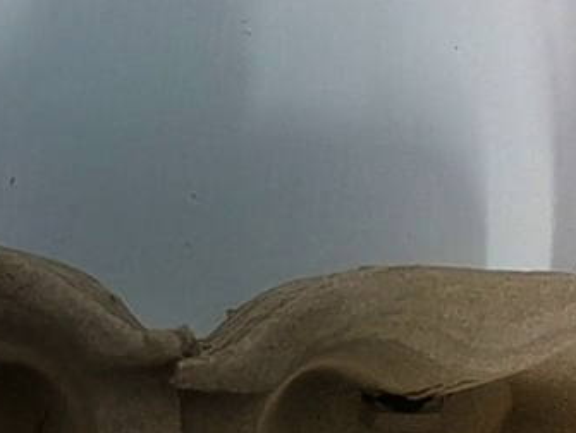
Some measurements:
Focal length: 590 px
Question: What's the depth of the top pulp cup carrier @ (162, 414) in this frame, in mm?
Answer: Around 83 millimeters.

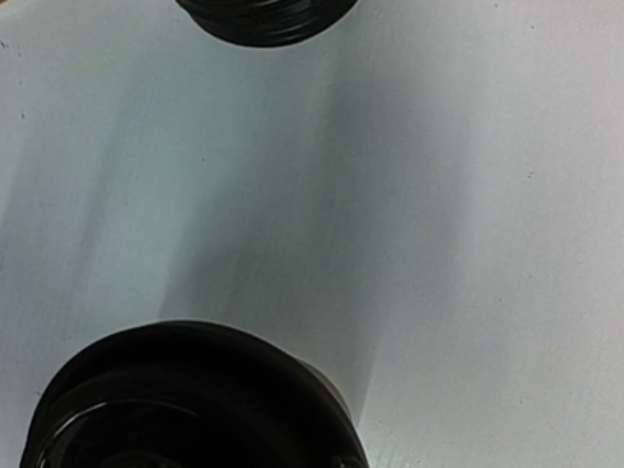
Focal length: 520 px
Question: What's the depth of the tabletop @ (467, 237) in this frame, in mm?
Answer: Around 191 millimeters.

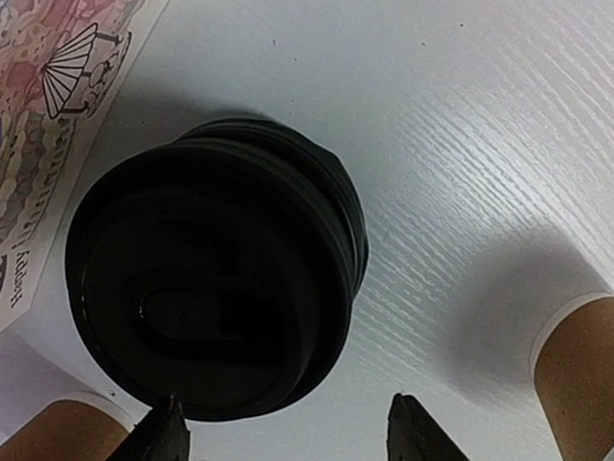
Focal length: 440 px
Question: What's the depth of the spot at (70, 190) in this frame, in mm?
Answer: Around 176 millimeters.

